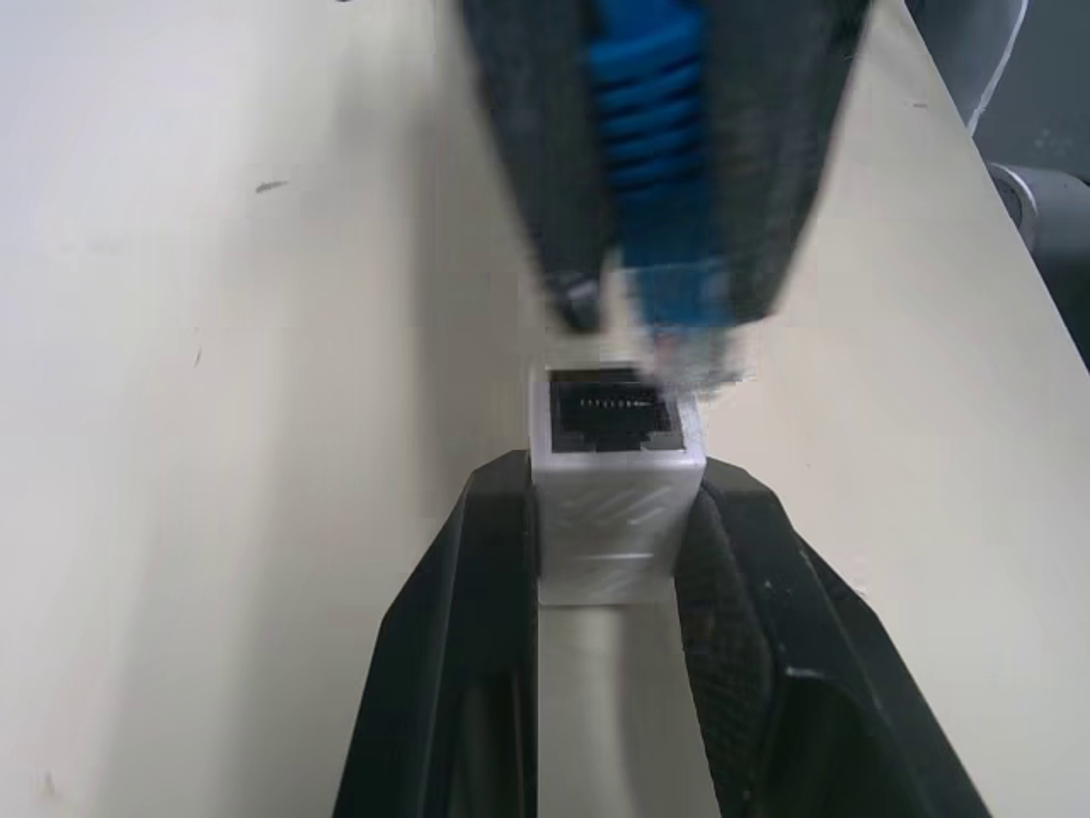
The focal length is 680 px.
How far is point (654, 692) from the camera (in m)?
0.10
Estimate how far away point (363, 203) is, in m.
0.16
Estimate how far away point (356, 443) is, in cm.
12.5
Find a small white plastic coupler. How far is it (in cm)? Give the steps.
Position in the image: (617, 483)
Edge pixels: (533, 483), (699, 483)
Apparent size = 699 - 533 = 166 px
Physical size ≈ 2.0 cm
Depth = focal length * physical size / apparent size = 680 * 2.0 / 166 = 8.2 cm
